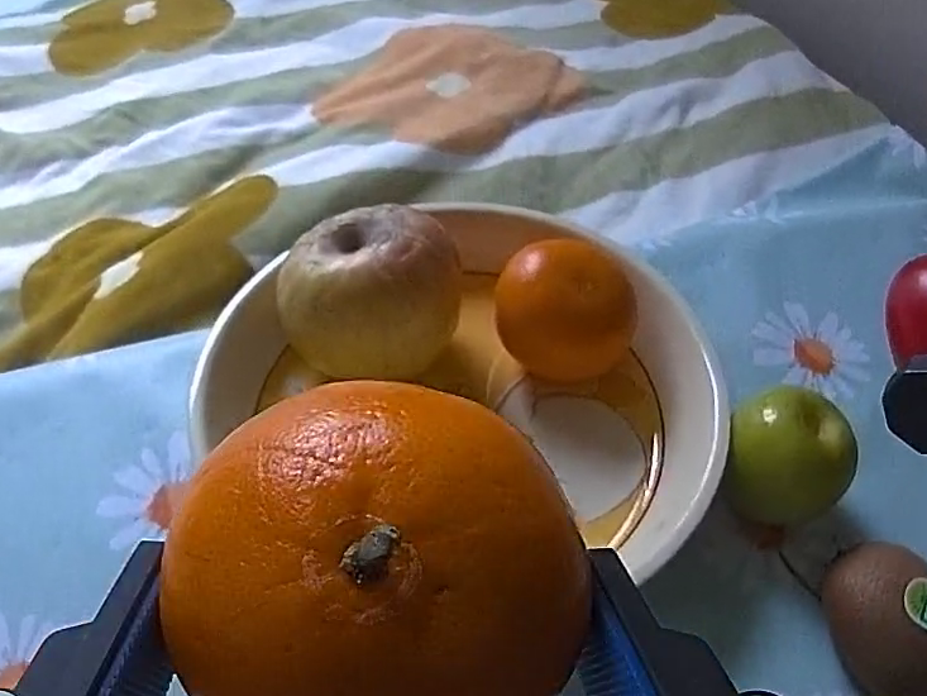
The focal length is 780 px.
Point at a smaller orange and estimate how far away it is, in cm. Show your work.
Pixel: (563, 295)
Edge pixels: (565, 238), (565, 382)
Span in pixels = 382 - 238 = 144 px
Real span ≈ 5.6 cm
Depth = focal length · real span / span in pixels = 780 · 5.6 / 144 = 30.3 cm
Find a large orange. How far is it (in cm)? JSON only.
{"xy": [373, 570], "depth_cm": 8.4}
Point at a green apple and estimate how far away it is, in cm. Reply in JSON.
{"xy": [796, 456], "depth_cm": 23.6}
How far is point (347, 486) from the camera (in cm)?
9.1
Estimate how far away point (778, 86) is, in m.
0.729
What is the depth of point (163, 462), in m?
0.308
